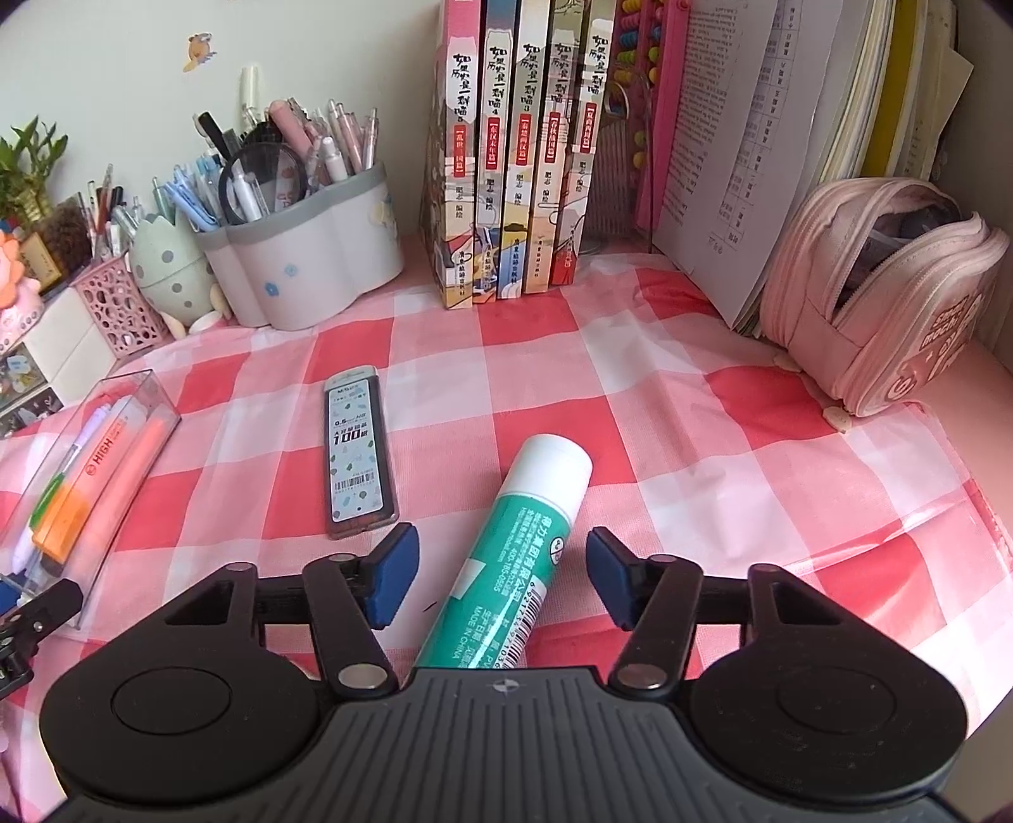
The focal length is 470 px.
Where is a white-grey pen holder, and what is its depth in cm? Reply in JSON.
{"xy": [297, 267], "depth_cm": 27.2}
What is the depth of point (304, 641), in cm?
15.3
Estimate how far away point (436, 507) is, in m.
0.191
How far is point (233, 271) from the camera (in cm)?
28.3
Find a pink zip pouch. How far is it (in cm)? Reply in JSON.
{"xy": [880, 281], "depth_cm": 14.2}
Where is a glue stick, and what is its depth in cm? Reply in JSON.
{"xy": [487, 618], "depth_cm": 11.7}
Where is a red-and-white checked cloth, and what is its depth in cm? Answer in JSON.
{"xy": [715, 452], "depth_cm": 18.6}
